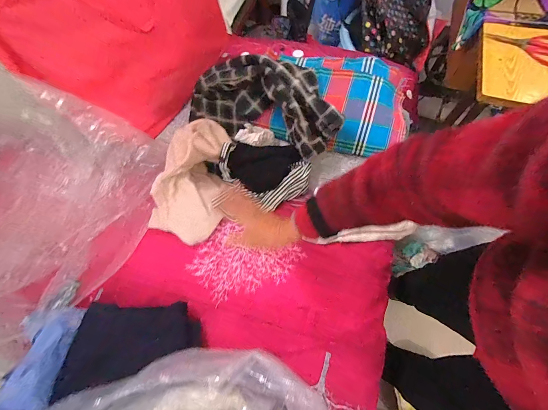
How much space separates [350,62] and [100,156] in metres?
0.750

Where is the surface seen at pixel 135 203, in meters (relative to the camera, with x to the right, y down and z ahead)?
(-0.394, -0.004, 0.774)

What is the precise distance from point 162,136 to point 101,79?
22.7 cm

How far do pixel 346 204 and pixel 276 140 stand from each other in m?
0.534

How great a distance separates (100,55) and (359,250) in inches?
35.52

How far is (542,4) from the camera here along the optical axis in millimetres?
697

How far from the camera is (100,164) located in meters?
0.731

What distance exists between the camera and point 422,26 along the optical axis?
1.232 meters

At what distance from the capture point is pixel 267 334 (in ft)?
2.098

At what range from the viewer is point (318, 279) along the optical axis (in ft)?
2.317

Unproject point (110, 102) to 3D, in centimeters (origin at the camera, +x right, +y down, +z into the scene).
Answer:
(-49.3, -31.1, 82.2)

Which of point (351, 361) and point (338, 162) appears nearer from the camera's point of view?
point (351, 361)

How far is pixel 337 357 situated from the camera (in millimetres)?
641

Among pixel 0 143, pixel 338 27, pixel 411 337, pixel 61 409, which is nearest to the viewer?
pixel 61 409

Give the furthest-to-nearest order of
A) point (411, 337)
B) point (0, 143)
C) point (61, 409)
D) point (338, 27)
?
point (338, 27) → point (411, 337) → point (0, 143) → point (61, 409)

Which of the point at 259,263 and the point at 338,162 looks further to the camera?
the point at 338,162

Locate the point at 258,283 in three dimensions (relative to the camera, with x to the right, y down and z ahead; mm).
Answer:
(-41, 203, 705)

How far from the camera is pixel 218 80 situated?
741mm

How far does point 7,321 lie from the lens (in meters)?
0.577

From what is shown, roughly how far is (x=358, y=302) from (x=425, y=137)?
19.75 inches

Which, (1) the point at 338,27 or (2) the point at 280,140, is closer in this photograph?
(2) the point at 280,140

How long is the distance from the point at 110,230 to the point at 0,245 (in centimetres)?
21.0

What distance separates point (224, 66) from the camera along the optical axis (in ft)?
2.393
